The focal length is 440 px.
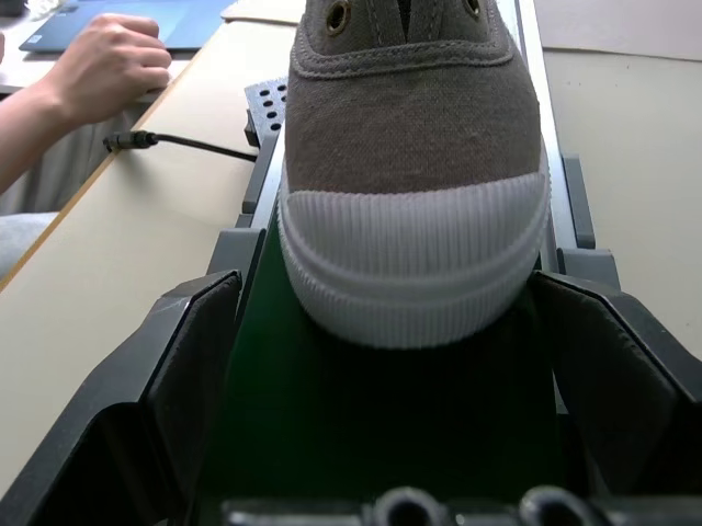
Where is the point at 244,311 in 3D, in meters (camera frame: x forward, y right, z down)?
(0.107, -0.026, 0.011)

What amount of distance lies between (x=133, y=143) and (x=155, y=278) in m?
0.086

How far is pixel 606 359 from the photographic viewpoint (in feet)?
0.239

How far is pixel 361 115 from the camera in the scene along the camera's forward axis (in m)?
0.078

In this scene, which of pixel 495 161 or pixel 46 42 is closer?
pixel 495 161

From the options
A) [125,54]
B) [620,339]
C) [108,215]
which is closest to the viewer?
[620,339]

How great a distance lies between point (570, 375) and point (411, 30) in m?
0.072

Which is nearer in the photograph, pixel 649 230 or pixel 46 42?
pixel 649 230

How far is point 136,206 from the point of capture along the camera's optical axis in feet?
0.749

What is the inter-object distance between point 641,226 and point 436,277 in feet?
0.510

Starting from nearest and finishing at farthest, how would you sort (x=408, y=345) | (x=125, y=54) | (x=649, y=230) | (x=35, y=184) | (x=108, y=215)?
(x=408, y=345) → (x=649, y=230) → (x=108, y=215) → (x=125, y=54) → (x=35, y=184)

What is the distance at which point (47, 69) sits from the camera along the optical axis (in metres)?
0.471

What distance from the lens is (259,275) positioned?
0.113m

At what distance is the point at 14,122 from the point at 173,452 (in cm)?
42.9

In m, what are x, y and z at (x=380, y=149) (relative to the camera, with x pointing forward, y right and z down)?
(0.078, 0.005, -0.021)

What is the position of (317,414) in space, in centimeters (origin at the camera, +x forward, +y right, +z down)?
(9.4, -0.7, 3.3)

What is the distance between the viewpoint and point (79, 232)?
0.223 m

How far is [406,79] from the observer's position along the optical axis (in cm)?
7.7

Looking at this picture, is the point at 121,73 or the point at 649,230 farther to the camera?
the point at 121,73

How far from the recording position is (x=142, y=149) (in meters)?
0.252

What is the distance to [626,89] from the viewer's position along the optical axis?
236 millimetres

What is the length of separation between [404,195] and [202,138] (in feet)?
0.674

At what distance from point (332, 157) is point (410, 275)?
0.087 ft
